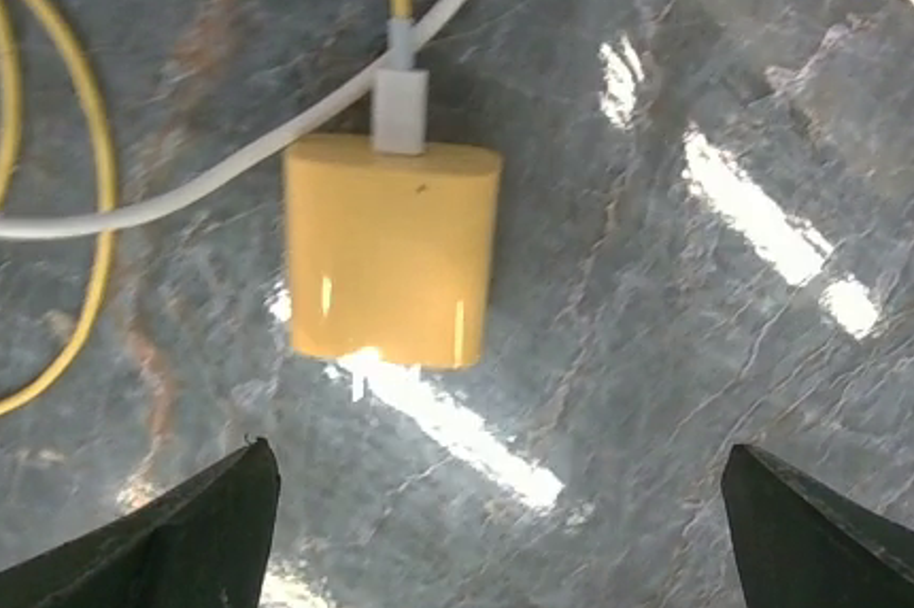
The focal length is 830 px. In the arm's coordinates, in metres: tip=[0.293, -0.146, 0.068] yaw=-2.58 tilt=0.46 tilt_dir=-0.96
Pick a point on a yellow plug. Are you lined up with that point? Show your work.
Yellow plug: pixel (390, 230)
Where the gripper would land: (507, 339)
Offset right in the image ≈ -0.022 m
Offset up in the image ≈ 0.034 m
Image right, in the arm's axes = (cos(yaw), sin(yaw)) = (cos(-2.58), sin(-2.58)) = (-0.846, -0.533)
Image up, in the arm's axes = (-sin(yaw), cos(yaw)) = (0.533, -0.846)
Move = offset right × image right + offset up × image up = -0.022 × (-0.846, -0.533) + 0.034 × (0.533, -0.846) = (0.037, -0.017) m
Goal = tip + move = (0.293, -0.146) + (0.037, -0.017) = (0.330, -0.163) m
Distance to move = √(0.037² + (-0.017)²) = 0.041 m
Lined up (within 0.02 m)? 0.041 ≥ 0.02, so no
